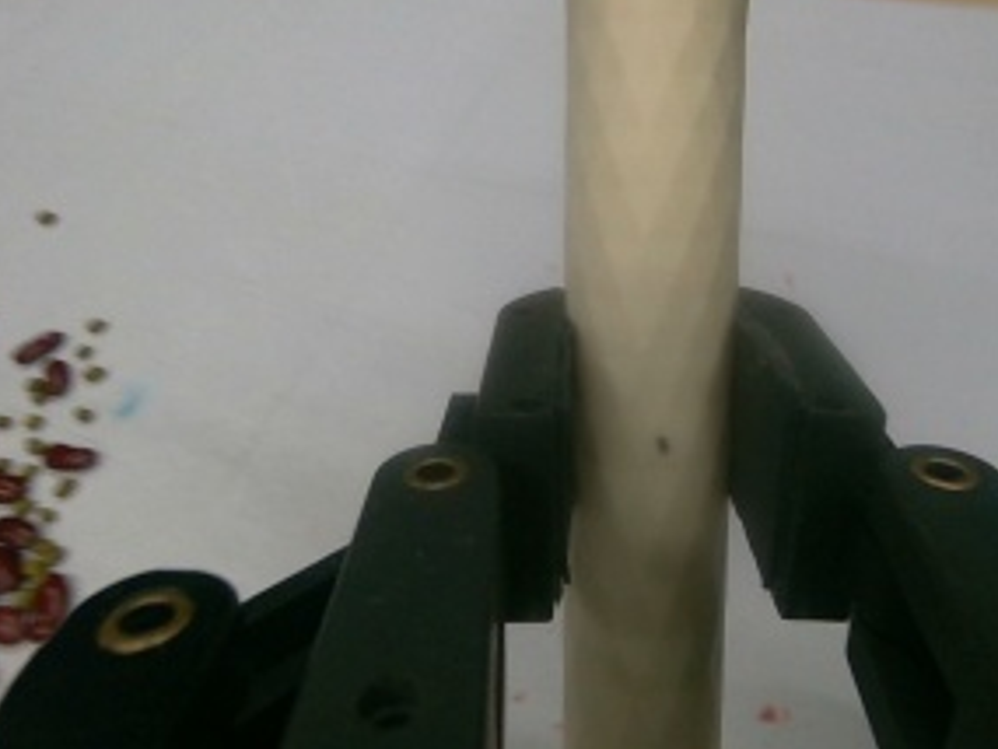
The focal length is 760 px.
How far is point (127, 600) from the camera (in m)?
0.061
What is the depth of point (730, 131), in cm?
8.9
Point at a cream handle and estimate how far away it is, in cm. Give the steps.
Position in the image: (649, 264)
Edges: (574, 331), (728, 333)
Size in pixels = sqrt((728 - 574)^2 + (333 - 331)^2) = 154 px
Real size ≈ 1.8 cm
Distance from the camera = focal length * real size / size in pixels = 760 * 1.8 / 154 = 8.9 cm
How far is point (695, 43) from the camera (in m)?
0.087
